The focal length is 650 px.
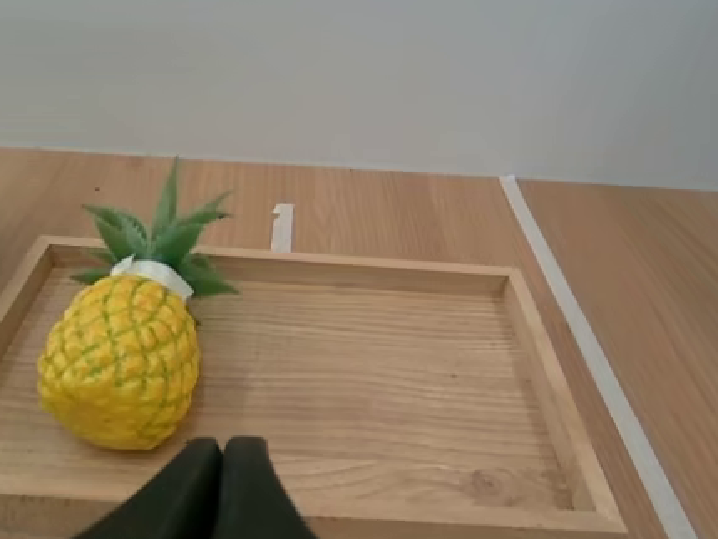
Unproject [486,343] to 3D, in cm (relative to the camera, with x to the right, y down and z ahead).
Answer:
(6.3, 3.8, 33.2)

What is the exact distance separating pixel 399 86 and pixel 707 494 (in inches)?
12.16

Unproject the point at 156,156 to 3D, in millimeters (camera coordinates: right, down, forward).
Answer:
(-151, -84, 475)

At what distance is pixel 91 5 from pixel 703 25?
15.82 inches

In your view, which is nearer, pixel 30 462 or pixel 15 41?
pixel 30 462

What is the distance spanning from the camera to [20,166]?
0.442m

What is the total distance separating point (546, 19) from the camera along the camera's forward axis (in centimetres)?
44.0

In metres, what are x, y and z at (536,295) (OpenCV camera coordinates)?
(0.101, 0.015, 0.383)

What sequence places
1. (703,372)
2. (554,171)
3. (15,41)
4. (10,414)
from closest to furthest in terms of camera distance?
1. (10,414)
2. (703,372)
3. (15,41)
4. (554,171)

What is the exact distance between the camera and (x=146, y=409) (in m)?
0.228

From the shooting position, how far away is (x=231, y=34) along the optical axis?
1.416ft

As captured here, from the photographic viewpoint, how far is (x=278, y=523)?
0.266ft

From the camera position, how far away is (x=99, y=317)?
0.230 meters

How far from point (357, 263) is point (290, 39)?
0.180 meters

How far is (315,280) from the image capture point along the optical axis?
35.2 centimetres

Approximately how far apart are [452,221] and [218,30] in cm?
20.1

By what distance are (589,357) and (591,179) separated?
20.9 cm

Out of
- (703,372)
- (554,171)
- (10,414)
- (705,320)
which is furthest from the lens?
(554,171)

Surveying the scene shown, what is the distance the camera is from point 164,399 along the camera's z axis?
23.4 centimetres

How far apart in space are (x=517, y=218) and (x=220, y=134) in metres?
0.220

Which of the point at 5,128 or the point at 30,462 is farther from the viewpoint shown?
the point at 5,128

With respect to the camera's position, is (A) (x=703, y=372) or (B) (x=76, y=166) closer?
(A) (x=703, y=372)

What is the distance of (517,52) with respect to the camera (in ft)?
1.482
